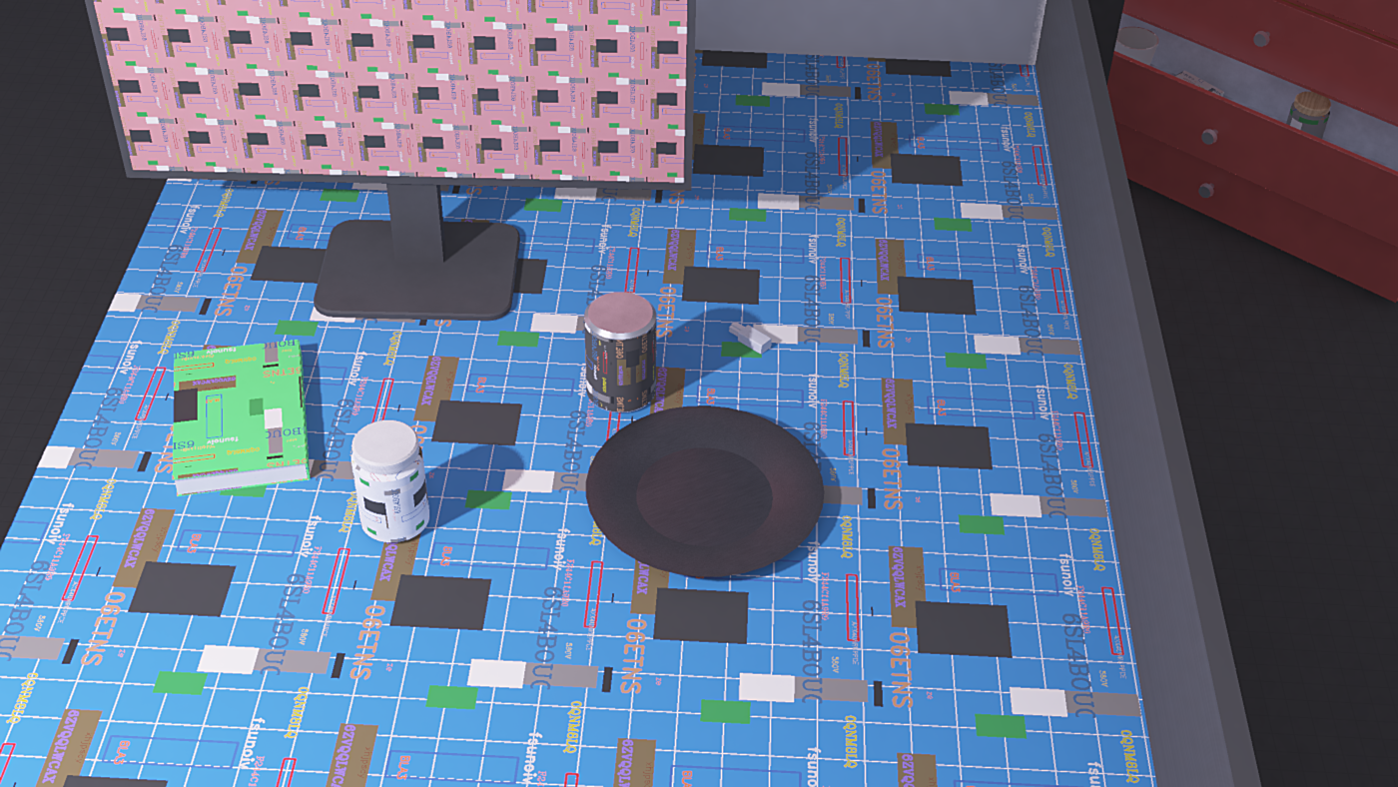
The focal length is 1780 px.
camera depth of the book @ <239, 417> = 6 ft
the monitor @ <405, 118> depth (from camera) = 6 ft
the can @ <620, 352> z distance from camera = 6 ft
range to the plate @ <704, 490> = 6 ft
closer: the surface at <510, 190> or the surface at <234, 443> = the surface at <234, 443>
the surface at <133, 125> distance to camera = 6 ft
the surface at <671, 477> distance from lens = 6 ft
